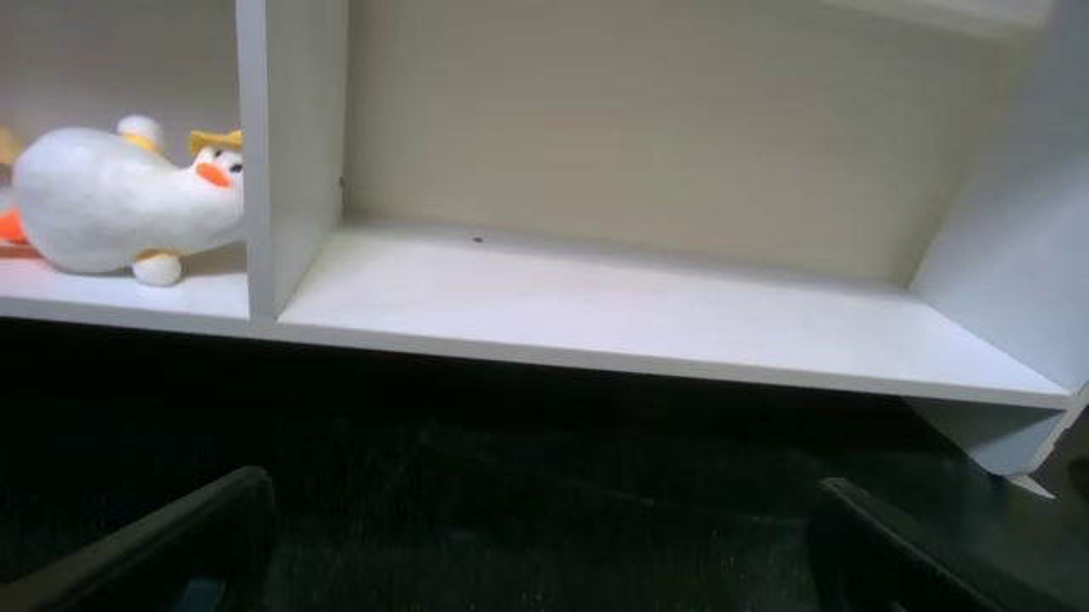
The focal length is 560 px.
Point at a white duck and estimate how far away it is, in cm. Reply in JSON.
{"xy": [119, 211], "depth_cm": 29.2}
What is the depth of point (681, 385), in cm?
49.4
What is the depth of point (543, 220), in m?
0.50
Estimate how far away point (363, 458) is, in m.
0.35
